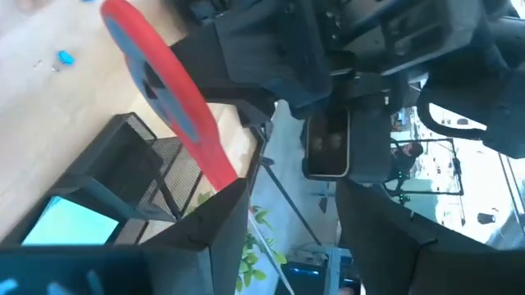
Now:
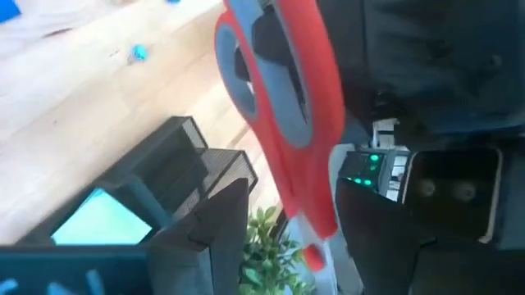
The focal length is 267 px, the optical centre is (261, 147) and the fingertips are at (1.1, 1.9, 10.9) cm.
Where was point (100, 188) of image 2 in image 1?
[57, 195]
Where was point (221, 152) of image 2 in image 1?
[171, 140]
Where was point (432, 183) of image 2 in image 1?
[320, 139]
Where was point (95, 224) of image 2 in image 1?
[61, 228]
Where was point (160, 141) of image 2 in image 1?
[108, 140]
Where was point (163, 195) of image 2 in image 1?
[122, 190]
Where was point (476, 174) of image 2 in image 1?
[340, 127]
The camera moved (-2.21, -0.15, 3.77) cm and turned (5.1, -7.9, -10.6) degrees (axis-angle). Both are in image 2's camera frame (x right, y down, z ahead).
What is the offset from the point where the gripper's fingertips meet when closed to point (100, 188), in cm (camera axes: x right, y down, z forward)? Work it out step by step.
Same point in image 1: (57, 195)
Lens distortion: small
Without the rotation = (57, 195) rotated by (-5.1, 7.9, 10.6) degrees = (101, 182)
Shift in y = 182 - 188 = -6 px, too small to triangulate
Depth by eye ≈ 27.5 cm
Right of the camera ≈ -16.8 cm
Down from the camera ≈ 4.2 cm
Offset = (right, down, depth) - fingertips = (-16.8, 4.2, 27.5) - (1.1, 1.9, 10.9) = (-17.9, 2.3, 16.6) cm
Between the fingers? no
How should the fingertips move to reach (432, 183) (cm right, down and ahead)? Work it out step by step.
Same point in image 1: (320, 139)
Lens distortion: small
Without the rotation = (320, 139) rotated by (-5.1, 7.9, 10.6) degrees = (358, 178)
Shift in x = 358 - 432 = -74 px
Pixels from centre = 358 - 261 = 97 px
Depth = (focal length * move right - pixels from centre * move ahead) / shift = (267 * (-2.21) - 97 * 3.77) / (-74) = (-590.07 - 365.69) / (-74) = -955.76 / (-74) = 12.9 cm
Right of the camera = (x - centre x) * depth / focal length = (432 - 261) * 12.9 / 267 = 8.3 cm
Down from the camera = (y - centre y) * depth / focal length = (183 - 147) * 12.9 / 267 = 1.7 cm
Offset = (right, down, depth) - fingertips = (8.3, 1.7, 12.9) - (1.1, 1.9, 10.9) = (7.2, -0.2, 2.0) cm
Between the fingers? no
